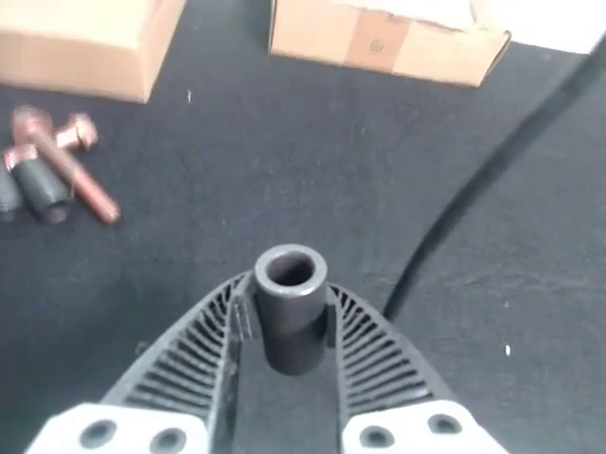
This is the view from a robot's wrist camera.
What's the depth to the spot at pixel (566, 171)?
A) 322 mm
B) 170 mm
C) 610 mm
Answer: A
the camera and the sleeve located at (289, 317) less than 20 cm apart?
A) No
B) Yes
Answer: B
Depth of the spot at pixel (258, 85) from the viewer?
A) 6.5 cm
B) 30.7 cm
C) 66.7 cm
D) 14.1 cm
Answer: B
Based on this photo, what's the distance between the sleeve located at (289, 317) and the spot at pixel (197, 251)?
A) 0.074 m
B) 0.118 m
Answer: B
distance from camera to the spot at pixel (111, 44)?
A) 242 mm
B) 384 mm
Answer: A
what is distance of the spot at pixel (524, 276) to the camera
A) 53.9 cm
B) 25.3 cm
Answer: B
